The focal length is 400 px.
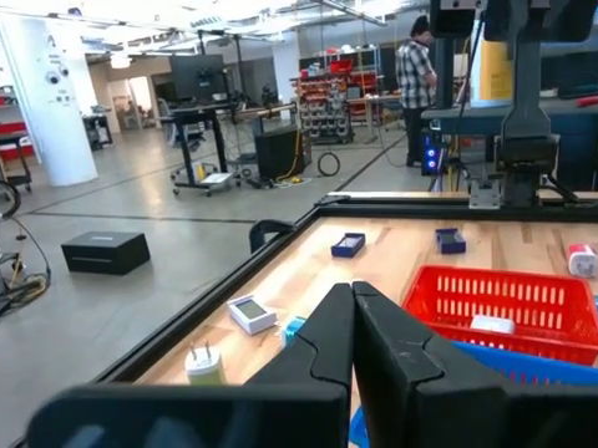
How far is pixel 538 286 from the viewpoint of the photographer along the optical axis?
0.38 metres

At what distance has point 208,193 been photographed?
14.567ft

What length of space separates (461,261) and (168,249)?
9.113 ft

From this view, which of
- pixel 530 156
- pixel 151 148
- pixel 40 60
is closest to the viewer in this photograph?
pixel 530 156

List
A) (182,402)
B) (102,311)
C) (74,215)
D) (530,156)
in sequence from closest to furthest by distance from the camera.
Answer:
(182,402) → (530,156) → (102,311) → (74,215)

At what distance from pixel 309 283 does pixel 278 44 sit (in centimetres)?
509.8

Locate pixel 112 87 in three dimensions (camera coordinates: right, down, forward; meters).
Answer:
(-2.588, -1.899, 5.701)

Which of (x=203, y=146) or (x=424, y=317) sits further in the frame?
(x=203, y=146)

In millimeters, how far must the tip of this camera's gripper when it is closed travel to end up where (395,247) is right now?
528

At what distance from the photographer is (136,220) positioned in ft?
12.53

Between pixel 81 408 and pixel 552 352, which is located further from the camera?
pixel 552 352

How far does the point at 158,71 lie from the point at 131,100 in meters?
0.56

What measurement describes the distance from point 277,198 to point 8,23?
12.158 ft

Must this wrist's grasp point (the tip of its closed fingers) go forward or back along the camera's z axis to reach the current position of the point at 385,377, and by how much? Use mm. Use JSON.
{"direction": "back", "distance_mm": 37}

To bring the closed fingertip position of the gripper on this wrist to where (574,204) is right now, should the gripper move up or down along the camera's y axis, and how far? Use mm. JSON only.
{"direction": "up", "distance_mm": 52}

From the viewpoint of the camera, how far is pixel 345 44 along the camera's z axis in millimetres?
4994

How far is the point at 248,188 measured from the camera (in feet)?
14.68

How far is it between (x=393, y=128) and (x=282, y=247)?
17.394 ft

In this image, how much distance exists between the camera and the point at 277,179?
447.1cm

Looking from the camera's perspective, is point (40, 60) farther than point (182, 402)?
Yes

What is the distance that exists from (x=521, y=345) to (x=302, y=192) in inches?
149.79

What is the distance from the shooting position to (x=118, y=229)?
356.9 centimetres

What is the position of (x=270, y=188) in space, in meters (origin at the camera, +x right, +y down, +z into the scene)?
(-0.294, -0.377, 4.320)

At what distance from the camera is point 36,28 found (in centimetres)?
484.1

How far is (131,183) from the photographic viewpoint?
5.28 m

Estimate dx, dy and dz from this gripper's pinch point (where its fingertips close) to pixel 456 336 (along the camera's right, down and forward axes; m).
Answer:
(0.111, 0.070, 0.205)

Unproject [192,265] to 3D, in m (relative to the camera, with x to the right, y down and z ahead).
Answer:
(-0.708, 0.279, 2.720)
